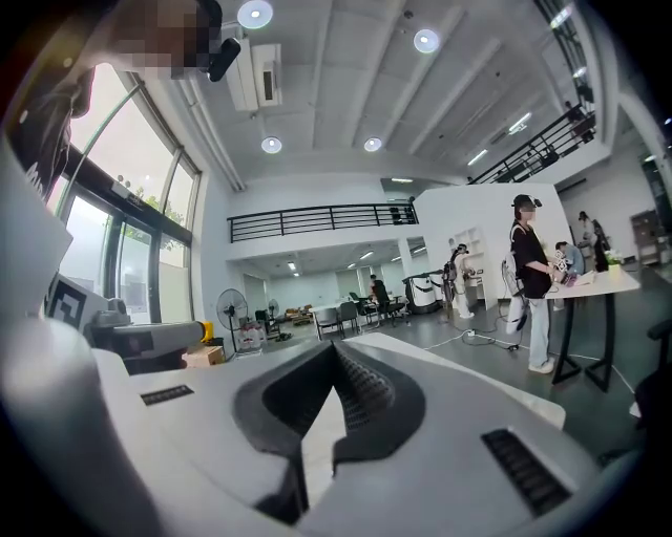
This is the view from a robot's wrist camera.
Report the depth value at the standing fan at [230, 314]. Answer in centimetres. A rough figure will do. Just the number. 246
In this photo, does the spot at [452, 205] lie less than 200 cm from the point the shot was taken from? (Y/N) N.
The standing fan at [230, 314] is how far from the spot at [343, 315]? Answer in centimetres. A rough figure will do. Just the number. 221
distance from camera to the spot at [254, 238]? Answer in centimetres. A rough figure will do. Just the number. 404
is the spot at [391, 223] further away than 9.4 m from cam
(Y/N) N.
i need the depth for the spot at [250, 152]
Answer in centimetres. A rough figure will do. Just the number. 401
